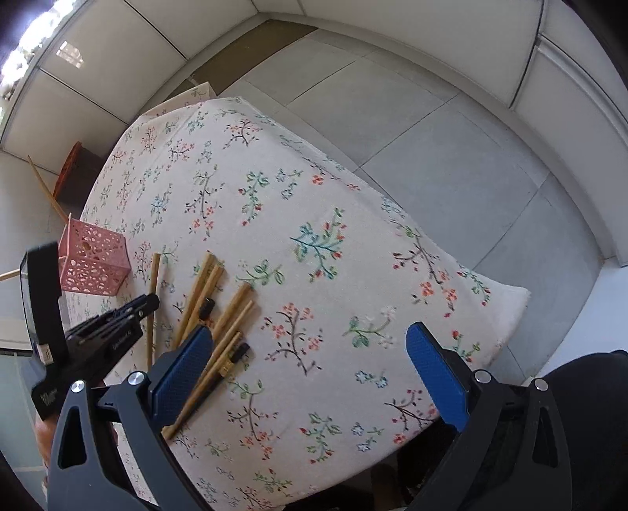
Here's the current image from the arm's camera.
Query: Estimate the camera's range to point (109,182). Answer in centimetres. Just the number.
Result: 32.5
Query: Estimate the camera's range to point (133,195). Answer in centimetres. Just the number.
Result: 29.2
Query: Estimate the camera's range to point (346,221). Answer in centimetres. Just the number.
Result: 17.8
